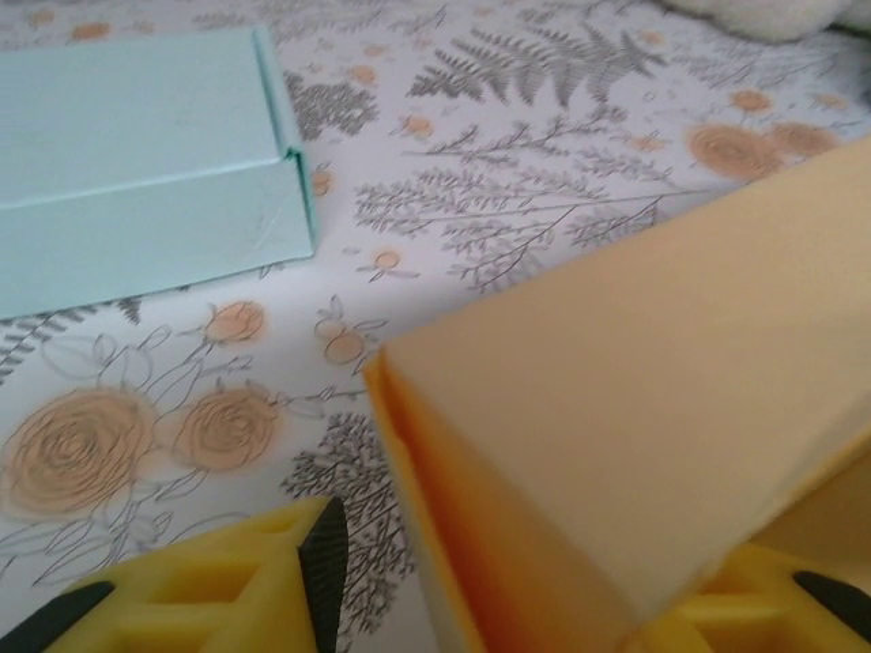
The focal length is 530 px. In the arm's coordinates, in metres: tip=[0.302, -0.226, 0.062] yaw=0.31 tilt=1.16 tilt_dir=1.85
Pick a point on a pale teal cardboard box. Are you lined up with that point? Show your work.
Pale teal cardboard box: at (155, 176)
Going straight down, the gripper lands at: (437, 591)
Gap right in the image ~ -0.088 m
Gap up in the image ~ 0.104 m
Image right, in the arm's axes = (cos(yaw), sin(yaw)) = (cos(0.31), sin(0.31)) = (0.952, 0.305)
Image up, in the arm's axes = (-sin(yaw), cos(yaw)) = (-0.305, 0.952)
Move = gap right * image right + gap up * image up = -0.088 * (0.952, 0.305) + 0.104 * (-0.305, 0.952) = (-0.115, 0.072) m
New position = tip + move = (0.302, -0.226) + (-0.115, 0.072) = (0.187, -0.154) m
Length of the move = sqrt((-0.115)**2 + 0.072**2) = 0.136 m
Lined up (within 0.02 m)? 0.136 >= 0.02, so no
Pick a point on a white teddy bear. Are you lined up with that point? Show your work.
White teddy bear: at (776, 21)
Going straight down, the gripper lands at: (437, 591)
Gap right in the image ~ 0.201 m
Gap up in the image ~ 0.309 m
Image right, in the arm's axes = (cos(yaw), sin(yaw)) = (cos(0.31), sin(0.31)) = (0.952, 0.305)
Image up, in the arm's axes = (-sin(yaw), cos(yaw)) = (-0.305, 0.952)
Move = gap right * image right + gap up * image up = 0.201 * (0.952, 0.305) + 0.309 * (-0.305, 0.952) = (0.097, 0.355) m
New position = tip + move = (0.302, -0.226) + (0.097, 0.355) = (0.399, 0.129) m
Length of the move = sqrt(0.097**2 + 0.355**2) = 0.368 m
Lined up (within 0.02 m)? 0.368 >= 0.02, so no
